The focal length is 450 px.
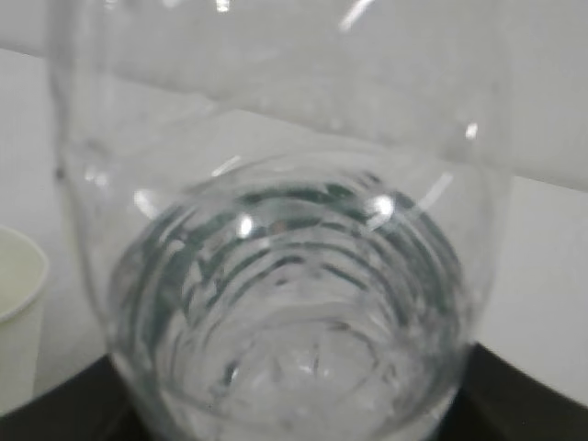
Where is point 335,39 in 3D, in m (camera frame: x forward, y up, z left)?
(0.436, 0.158, -0.038)

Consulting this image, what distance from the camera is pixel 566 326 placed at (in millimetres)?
313

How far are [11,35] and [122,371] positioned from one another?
74.5 cm

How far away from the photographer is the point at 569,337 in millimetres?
305

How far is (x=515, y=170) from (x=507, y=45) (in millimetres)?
138

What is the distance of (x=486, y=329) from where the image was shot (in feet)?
1.006

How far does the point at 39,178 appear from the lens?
0.415 m

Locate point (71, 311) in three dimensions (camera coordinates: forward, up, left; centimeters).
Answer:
(29.7, -7.1, 14.7)

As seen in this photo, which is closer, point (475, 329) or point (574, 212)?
point (475, 329)

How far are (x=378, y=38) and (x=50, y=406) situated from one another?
421 millimetres

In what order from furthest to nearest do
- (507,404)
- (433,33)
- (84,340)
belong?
(433,33), (84,340), (507,404)

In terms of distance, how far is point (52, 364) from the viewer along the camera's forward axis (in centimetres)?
26.5

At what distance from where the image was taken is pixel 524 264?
1.191 feet

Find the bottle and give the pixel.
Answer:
(294, 231)

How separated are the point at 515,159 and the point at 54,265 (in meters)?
0.453

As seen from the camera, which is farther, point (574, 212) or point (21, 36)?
point (21, 36)

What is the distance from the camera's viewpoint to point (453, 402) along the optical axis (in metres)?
0.073

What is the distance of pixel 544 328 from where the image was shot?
31.0 centimetres
